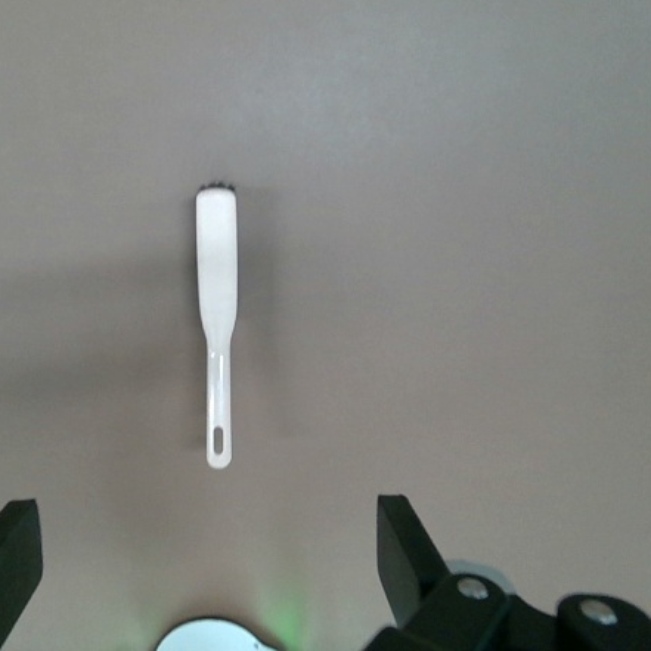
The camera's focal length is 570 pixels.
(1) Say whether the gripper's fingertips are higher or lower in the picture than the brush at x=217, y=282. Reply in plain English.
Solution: The gripper's fingertips are lower in the picture.
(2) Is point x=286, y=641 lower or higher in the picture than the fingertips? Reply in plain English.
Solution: Point x=286, y=641 is lower in the picture.
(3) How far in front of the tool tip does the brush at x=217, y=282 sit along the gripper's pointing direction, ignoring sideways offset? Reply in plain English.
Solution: Measured along the approach axis, the fingertips are short of the brush at x=217, y=282 by 41.5 cm.
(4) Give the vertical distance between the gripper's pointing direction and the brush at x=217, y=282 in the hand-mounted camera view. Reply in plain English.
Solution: In gripper coordinates, the vertical delta from the gripper's pointing axis to the brush at x=217, y=282 is 2.8 cm up.
